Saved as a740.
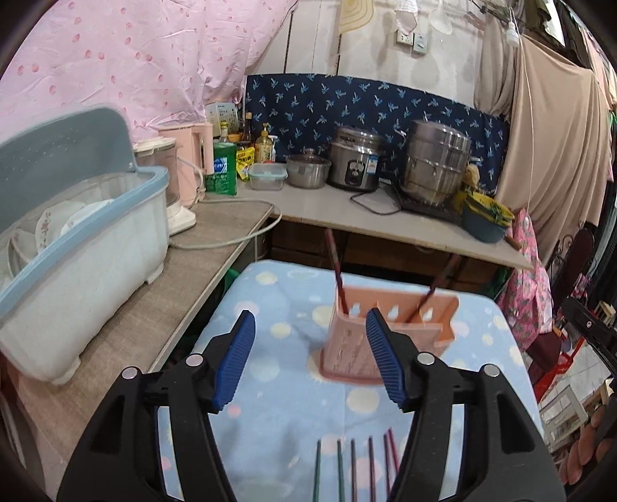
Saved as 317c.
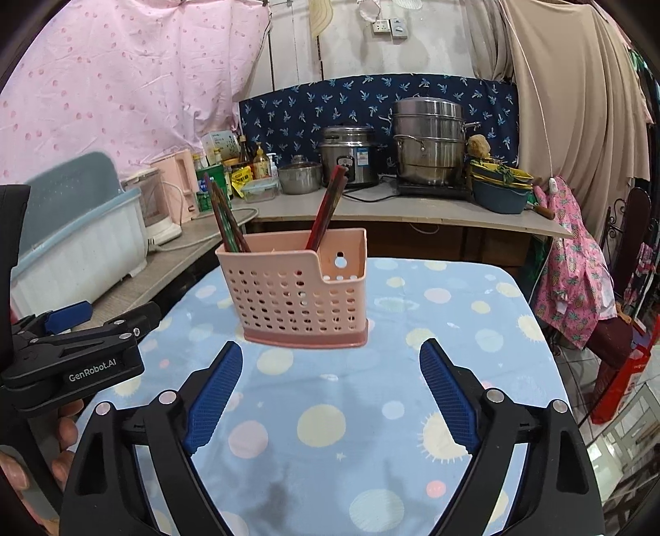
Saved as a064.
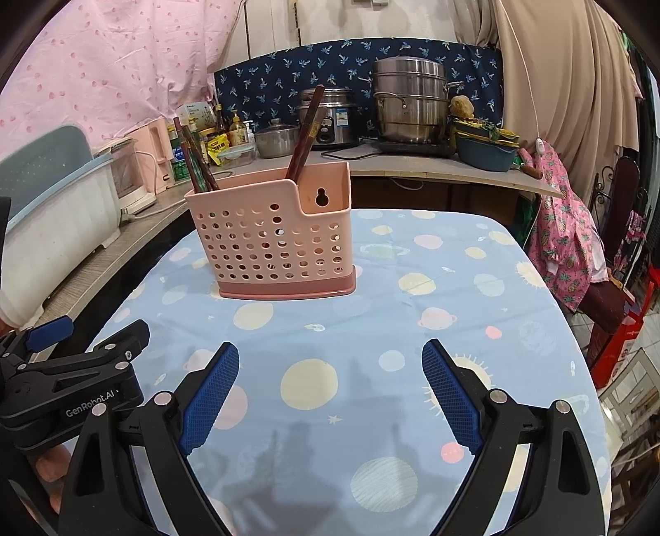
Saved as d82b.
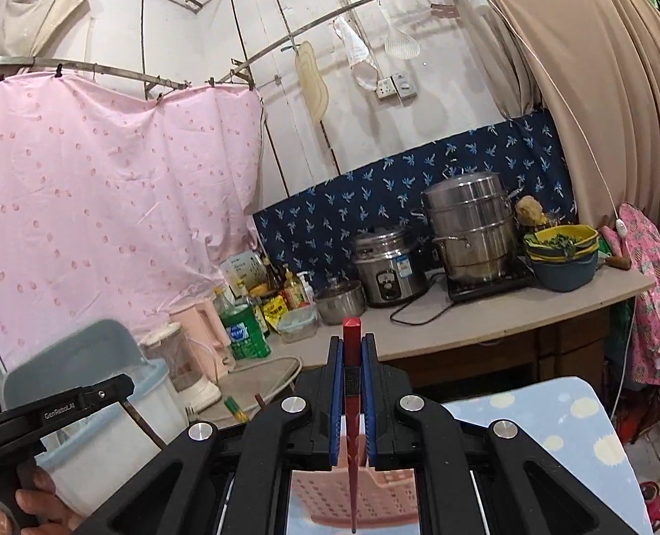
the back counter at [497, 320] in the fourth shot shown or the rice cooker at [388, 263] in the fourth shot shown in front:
The back counter
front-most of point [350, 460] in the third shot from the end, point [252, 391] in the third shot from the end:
Point [350, 460] in the third shot from the end
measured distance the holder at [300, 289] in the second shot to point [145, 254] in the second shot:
44 centimetres
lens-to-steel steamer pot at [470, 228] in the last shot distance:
80 centimetres
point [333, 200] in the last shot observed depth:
130 centimetres
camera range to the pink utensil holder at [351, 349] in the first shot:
28 centimetres
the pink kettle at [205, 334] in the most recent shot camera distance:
83 centimetres
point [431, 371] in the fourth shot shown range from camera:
81 centimetres
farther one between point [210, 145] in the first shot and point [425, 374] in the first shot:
Point [210, 145] in the first shot
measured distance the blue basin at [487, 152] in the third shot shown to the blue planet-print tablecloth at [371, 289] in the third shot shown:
67 centimetres
